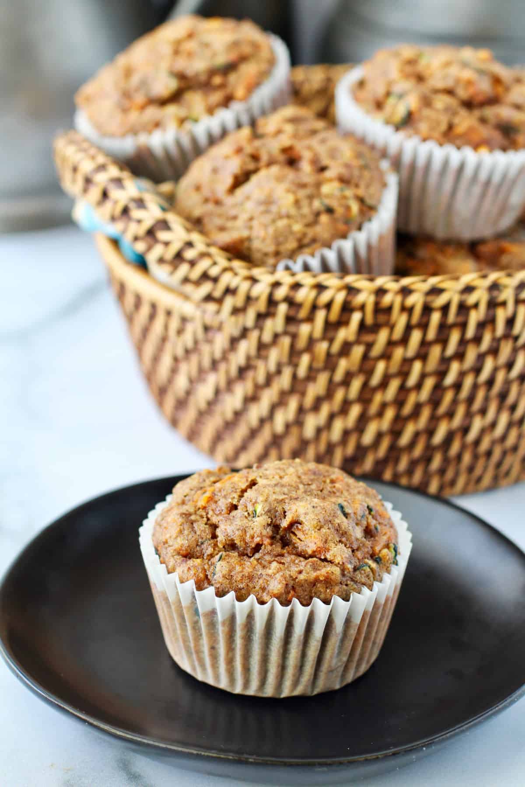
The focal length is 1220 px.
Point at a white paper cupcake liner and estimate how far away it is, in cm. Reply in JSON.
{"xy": [271, 629], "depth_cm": 31.5}
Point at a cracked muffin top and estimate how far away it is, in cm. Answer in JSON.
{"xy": [275, 533], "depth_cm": 32.4}
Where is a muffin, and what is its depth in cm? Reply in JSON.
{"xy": [274, 576], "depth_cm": 31.3}
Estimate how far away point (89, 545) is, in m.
0.369
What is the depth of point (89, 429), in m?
0.474
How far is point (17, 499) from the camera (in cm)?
43.2
